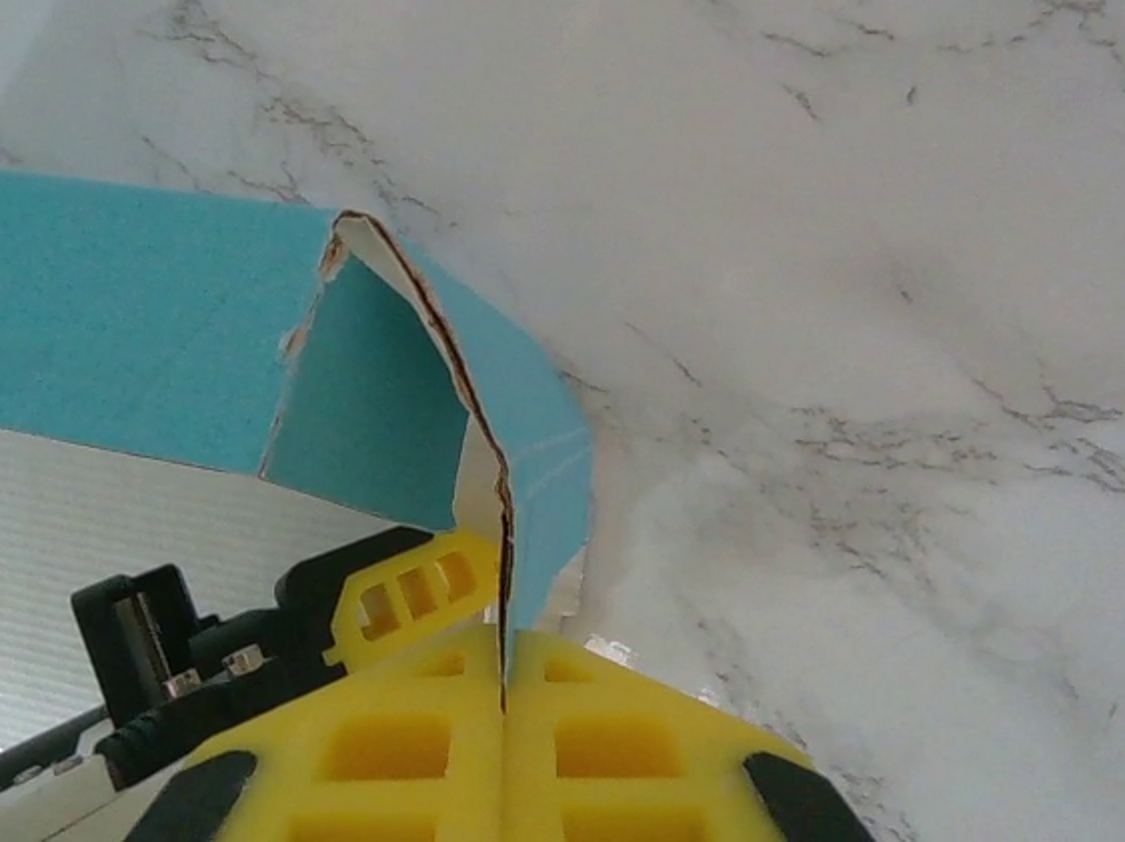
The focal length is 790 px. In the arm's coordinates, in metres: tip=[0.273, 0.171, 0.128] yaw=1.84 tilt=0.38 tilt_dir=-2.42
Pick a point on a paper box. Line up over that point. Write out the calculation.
Paper box: pixel (287, 347)
Going straight down, the gripper lands at: (582, 466)
Error right in the image ≈ -0.019 m
Error up in the image ≈ 0.040 m
Image right, in the arm's axes = (cos(yaw), sin(yaw)) = (cos(1.84), sin(1.84)) = (-0.266, 0.964)
Image up, in the arm's axes = (-sin(yaw), cos(yaw)) = (-0.964, -0.266)
Move = error right · image right + error up · image up = -0.019 · (-0.266, 0.964) + 0.040 · (-0.964, -0.266) = (-0.034, -0.029) m
Target = tip + move = (0.273, 0.171) + (-0.034, -0.029) = (0.239, 0.142) m
Distance to move = √((-0.034)² + (-0.029)²) = 0.045 m
Lined up already (within 0.02 m)? 0.045 ≥ 0.02, so no
